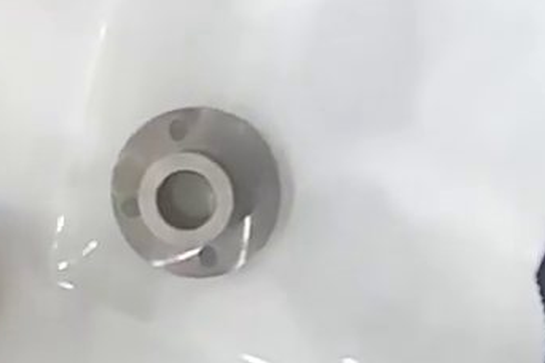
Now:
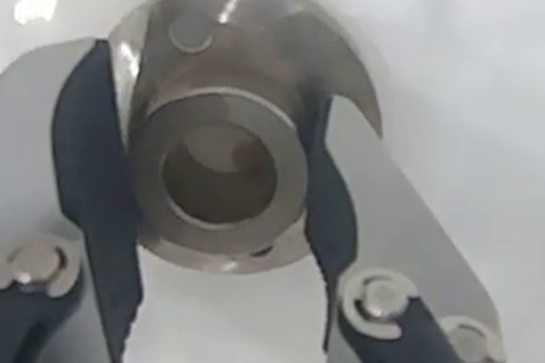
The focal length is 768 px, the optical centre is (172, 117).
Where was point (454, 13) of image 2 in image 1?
[346, 129]
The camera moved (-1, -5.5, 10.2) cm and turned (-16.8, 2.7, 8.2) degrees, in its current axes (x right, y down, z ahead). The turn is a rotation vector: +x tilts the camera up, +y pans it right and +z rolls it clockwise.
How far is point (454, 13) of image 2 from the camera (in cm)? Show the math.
Match in image 1: (346, 129)
Lens distortion: small
Corrected for the turn = (346, 129) rotated by (16.8, -2.7, -8.2) degrees = (298, -124)
Parallax in x = 298 - 454 = -156 px
Pixels from centre = 298 - 172 = 126 px
Depth = (focal length * move right - pixels from centre * move ahead) / parallax = (768 * (-1) - 126 * 10.2) / (-156) = (-768 - 1285.2) / (-156) = -2053.2 / (-156) = 13.2 cm
